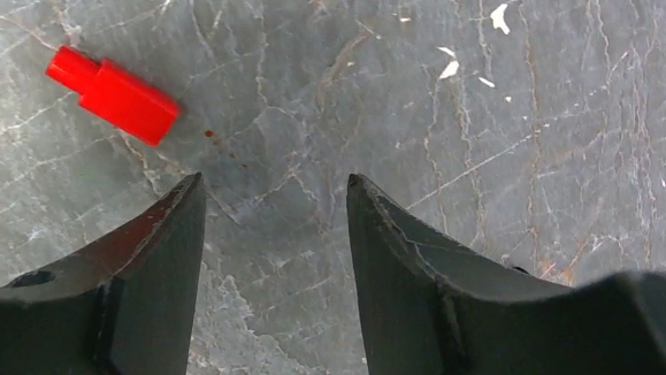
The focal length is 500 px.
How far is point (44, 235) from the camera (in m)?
0.145
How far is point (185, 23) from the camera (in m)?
0.139
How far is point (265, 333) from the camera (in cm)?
18.3
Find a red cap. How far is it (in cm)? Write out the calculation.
Pixel: (120, 98)
Edge pixels: (53, 59), (169, 127)
Size in pixels = sqrt((169 - 53)^2 + (127 - 59)^2) = 134 px
Actual size: about 3.4 cm
Distance = focal length * actual size / size in pixels = 500 * 3.4 / 134 = 12.7 cm
